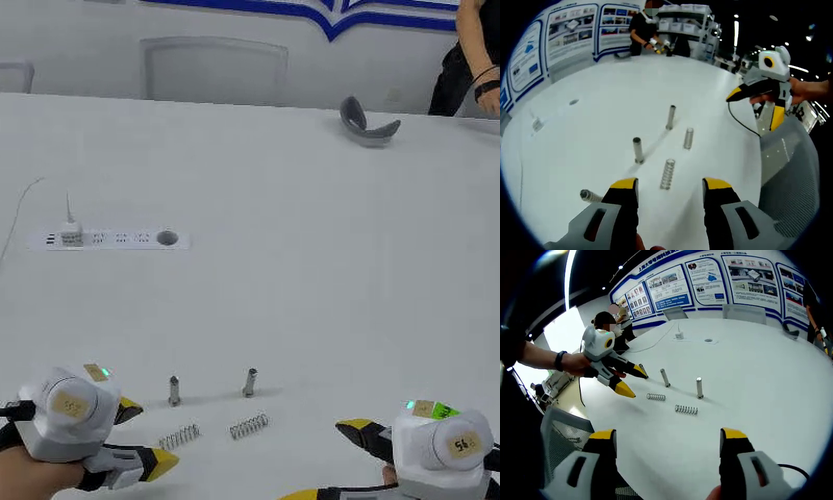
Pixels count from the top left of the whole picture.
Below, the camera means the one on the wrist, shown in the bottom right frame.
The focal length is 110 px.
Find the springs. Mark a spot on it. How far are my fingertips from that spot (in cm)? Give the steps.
Where the fingertips would meet: at (671, 428), depth ~ 12.5 cm
Springs: at (687, 409), depth ~ 24.2 cm
Forward = object depth - fingertip depth = 24.2 - 12.5 = 11.7 cm
Right of the fingertips ~ 3.8 cm
Down from the fingertips ~ 0.7 cm
Distance = sqrt(forward**2 + right**2 + down**2) = sqrt(11.7**2 + 3.8**2 + 0.7**2) = 12.3 cm
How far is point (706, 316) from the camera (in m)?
1.923
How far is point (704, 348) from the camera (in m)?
0.447
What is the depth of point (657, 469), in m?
0.151
